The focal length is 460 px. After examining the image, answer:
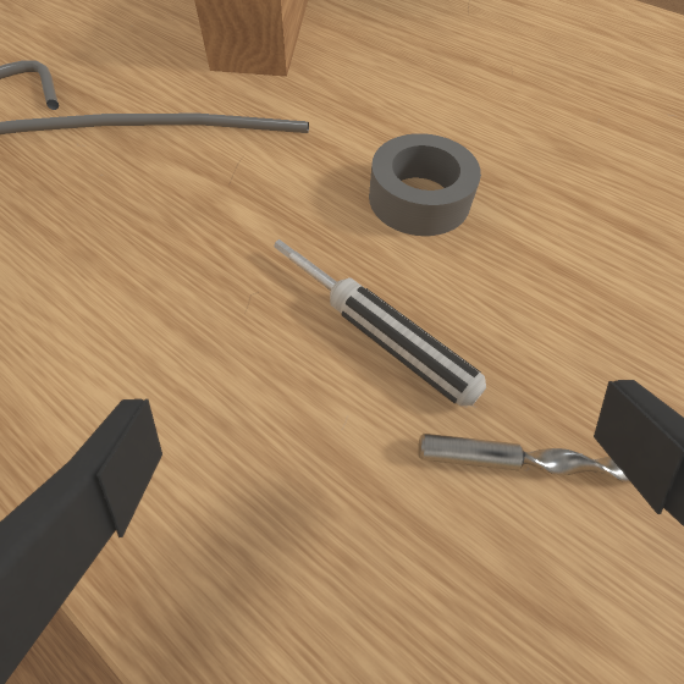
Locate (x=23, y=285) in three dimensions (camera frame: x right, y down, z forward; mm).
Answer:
(-137, -24, 196)

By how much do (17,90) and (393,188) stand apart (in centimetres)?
23.9

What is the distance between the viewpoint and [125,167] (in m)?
0.236

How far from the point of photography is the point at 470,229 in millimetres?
219

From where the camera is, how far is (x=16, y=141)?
24.6cm

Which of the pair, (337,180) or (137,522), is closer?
(137,522)

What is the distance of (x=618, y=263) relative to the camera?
21.0 centimetres

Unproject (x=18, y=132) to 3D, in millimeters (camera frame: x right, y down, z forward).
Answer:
(-177, -115, 249)

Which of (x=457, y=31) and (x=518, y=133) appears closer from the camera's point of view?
(x=518, y=133)

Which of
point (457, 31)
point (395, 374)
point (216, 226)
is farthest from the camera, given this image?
point (457, 31)

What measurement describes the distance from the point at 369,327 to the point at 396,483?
5.8 cm

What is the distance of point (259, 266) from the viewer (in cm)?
20.4

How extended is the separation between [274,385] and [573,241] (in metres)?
0.156

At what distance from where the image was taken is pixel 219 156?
0.242 meters

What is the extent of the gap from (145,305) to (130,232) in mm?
45

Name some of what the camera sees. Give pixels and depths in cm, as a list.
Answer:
- screwdriver (398,335): 17.0 cm

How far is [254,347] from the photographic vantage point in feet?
0.597

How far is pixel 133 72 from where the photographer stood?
0.282 m
